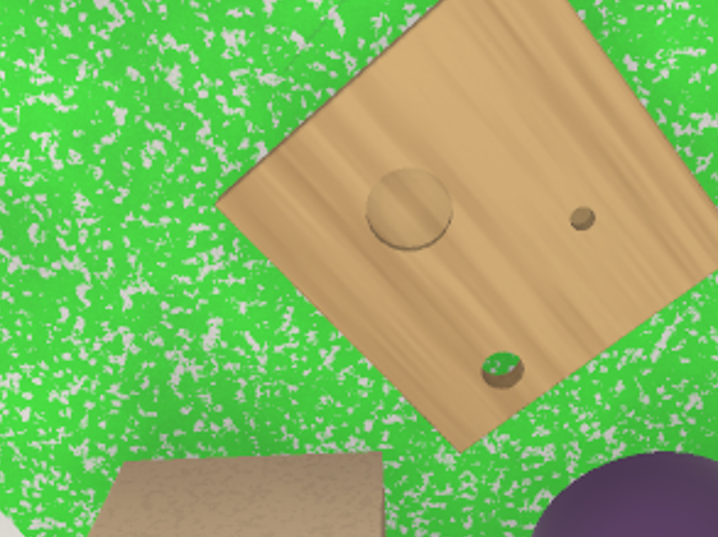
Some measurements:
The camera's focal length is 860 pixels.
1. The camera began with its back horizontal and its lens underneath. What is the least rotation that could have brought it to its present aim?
21°
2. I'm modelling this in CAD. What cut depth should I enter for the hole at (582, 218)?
0.5 cm
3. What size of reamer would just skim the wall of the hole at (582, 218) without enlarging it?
0.6 cm
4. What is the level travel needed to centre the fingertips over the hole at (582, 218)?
4.7 cm
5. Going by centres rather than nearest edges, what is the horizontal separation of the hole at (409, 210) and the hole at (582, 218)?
4.2 cm
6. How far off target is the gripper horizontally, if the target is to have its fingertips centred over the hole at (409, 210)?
2.1 cm
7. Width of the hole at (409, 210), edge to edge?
2.1 cm
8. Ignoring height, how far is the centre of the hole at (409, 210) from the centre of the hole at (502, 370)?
5.0 cm
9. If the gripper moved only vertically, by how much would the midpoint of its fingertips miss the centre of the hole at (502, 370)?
3.5 cm
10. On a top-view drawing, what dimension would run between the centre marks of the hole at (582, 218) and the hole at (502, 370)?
4.5 cm
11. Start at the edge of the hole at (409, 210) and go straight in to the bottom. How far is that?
0.3 cm
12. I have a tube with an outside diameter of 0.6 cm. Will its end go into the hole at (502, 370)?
yes
